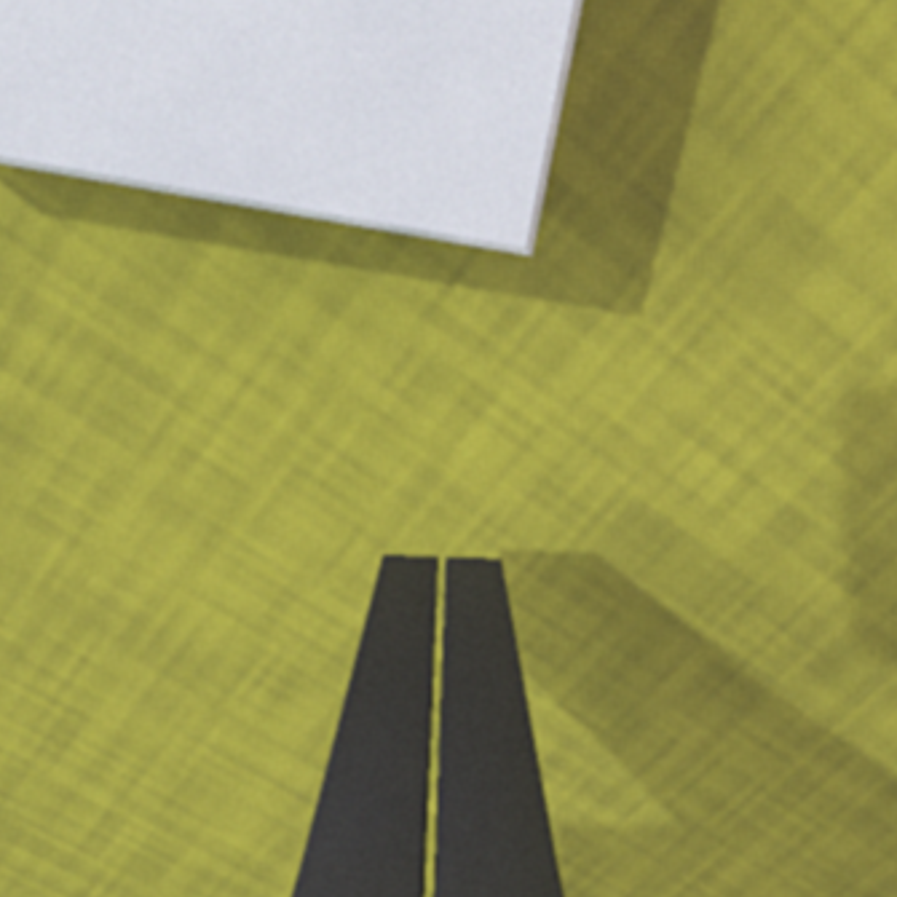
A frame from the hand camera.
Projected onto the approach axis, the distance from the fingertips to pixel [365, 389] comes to 1 inch.
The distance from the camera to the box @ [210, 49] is 3 inches.
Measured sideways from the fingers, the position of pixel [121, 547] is 2 inches to the left.
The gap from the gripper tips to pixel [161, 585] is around 2 inches.
